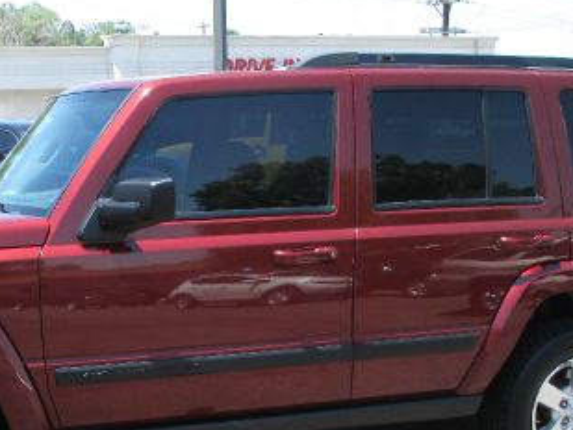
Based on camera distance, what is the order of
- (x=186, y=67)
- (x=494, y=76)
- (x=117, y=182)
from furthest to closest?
(x=186, y=67)
(x=494, y=76)
(x=117, y=182)

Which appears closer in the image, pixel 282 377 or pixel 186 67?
pixel 282 377

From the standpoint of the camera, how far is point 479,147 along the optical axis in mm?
4456

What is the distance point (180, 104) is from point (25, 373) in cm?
127

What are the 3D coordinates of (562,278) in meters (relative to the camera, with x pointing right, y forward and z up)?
(1.23, 4.46, -0.29)

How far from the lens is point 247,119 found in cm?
407

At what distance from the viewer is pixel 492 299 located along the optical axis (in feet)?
14.4

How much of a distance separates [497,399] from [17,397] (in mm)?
2215

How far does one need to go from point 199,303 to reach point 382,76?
1.31m

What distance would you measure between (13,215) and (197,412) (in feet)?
3.64

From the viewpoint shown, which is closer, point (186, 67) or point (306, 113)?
point (306, 113)

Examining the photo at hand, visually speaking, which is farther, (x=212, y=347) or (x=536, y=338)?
(x=536, y=338)

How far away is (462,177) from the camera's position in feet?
14.5

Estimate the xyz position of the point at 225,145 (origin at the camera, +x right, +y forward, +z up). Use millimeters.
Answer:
(-256, 4016, 287)

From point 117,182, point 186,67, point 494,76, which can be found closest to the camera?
point 117,182

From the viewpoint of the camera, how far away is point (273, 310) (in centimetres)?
396

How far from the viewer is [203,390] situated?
12.8 feet

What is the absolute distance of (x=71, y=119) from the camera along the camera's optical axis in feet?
14.1

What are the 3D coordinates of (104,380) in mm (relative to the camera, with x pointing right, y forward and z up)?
(-714, 3709, -653)

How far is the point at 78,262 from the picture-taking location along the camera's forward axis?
12.0ft

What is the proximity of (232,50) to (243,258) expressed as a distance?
31.1m

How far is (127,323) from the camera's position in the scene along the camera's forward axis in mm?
3723

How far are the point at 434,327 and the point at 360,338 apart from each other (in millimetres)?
355
